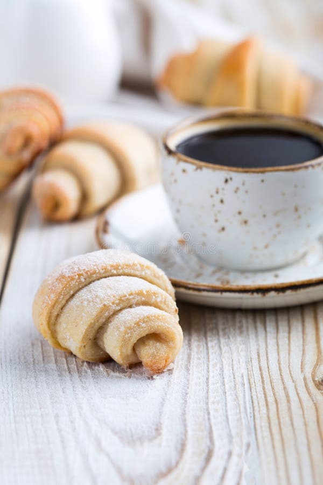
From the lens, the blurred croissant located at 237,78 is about 0.551 metres away.
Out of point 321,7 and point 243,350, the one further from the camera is point 321,7.
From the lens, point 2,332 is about 0.415 metres away.
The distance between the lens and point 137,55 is 0.653 metres.
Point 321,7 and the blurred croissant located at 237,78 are 0.139 metres apart.
